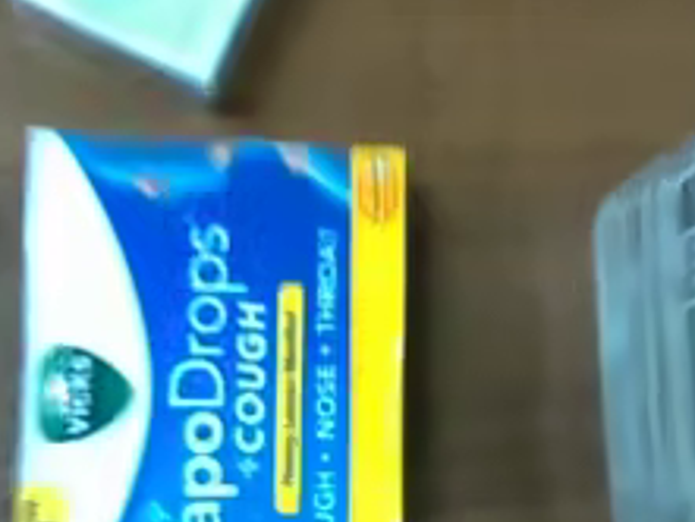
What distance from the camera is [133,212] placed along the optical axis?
21.2 cm

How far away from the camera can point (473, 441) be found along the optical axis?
24.3 cm

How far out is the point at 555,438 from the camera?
24.6cm

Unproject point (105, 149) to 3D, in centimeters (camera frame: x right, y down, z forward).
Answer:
(-5.0, -2.3, 21.5)

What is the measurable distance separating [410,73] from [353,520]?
111 mm

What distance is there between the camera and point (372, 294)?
0.708 ft

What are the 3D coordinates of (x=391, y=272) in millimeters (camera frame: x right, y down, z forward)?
(9, 2, 217)

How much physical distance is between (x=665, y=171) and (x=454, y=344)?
6.4 cm

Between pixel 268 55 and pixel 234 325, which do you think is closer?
pixel 234 325

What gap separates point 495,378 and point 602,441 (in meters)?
0.031

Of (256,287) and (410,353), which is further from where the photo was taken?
(410,353)

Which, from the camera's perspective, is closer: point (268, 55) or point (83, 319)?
point (83, 319)

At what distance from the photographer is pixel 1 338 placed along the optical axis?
0.233 m

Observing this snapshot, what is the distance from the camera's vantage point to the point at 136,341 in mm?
207

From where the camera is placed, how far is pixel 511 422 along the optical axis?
9.64 inches

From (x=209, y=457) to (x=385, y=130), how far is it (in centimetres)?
9.3

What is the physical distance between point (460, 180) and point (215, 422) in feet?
0.290

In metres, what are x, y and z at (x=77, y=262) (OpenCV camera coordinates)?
(-0.055, 0.000, 0.208)

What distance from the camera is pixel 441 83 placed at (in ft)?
0.839

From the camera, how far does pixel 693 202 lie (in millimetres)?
189

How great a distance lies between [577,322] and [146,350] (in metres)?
0.106
